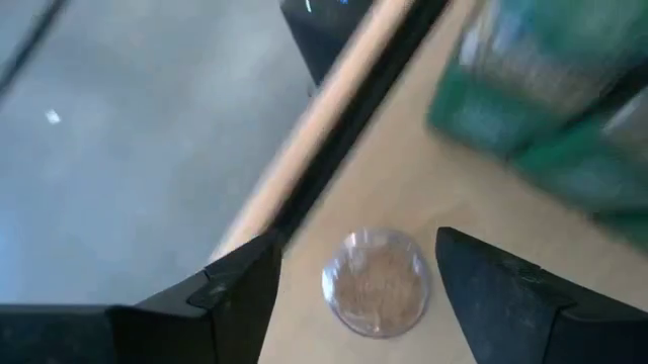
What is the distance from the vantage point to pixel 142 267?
2.887 feet

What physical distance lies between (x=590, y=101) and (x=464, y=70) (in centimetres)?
3.9

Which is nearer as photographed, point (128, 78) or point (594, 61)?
point (594, 61)

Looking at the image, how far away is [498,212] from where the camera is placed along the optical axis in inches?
6.43

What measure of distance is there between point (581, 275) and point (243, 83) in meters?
0.90

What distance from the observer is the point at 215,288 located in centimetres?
6.5

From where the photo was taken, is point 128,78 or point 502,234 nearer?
point 502,234

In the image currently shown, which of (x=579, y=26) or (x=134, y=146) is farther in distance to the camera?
(x=134, y=146)

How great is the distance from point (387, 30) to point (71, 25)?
1.26 metres

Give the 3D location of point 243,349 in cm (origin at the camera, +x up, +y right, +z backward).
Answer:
(-3.6, -1.8, -7.2)

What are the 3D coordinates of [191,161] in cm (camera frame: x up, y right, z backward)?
(6.5, -36.9, -89.8)

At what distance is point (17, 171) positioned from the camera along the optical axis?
99.4cm

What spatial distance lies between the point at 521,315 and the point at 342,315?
11.6 cm

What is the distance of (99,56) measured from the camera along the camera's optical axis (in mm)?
1003

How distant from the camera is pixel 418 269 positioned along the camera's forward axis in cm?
16.5

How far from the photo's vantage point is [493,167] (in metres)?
0.17

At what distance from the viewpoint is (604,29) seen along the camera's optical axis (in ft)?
0.24
